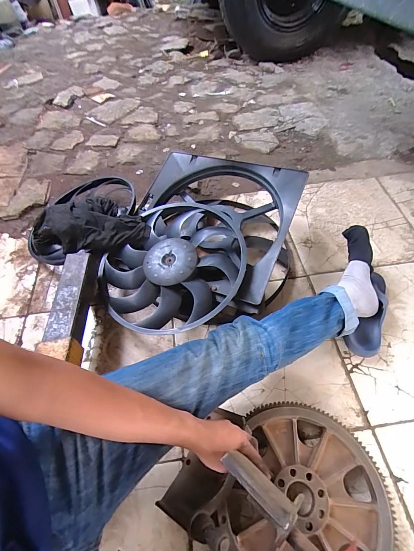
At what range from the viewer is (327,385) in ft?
2.23

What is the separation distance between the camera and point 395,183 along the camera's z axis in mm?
1069

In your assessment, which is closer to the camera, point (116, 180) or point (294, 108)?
point (116, 180)

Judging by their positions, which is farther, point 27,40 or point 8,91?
point 27,40

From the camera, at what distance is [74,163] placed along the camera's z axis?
1184mm

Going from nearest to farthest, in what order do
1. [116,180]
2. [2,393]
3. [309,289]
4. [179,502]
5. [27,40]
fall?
[2,393], [179,502], [309,289], [116,180], [27,40]

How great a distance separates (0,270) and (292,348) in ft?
2.89

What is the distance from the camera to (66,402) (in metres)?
0.34

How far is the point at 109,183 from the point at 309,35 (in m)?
1.37

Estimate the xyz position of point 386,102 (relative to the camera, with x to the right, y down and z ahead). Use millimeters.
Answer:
(865, -834, 1386)

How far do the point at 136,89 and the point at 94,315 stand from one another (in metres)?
1.38

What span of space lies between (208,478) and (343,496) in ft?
0.82

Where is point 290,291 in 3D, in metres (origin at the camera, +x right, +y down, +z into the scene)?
(0.243, 0.047, 0.842)

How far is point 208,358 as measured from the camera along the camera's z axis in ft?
1.63

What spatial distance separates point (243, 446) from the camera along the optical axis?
1.485 feet

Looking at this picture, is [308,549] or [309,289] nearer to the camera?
[308,549]

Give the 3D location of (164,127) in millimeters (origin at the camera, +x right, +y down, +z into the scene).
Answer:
(-197, -694, 1348)

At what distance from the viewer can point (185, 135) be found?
132.5cm

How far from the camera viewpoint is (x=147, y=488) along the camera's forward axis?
22.73 inches

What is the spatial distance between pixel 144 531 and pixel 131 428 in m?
0.31

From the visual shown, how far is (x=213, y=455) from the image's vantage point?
1.415 ft

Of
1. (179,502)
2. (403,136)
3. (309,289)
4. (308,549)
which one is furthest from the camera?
(403,136)

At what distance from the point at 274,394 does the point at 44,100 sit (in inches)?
67.18
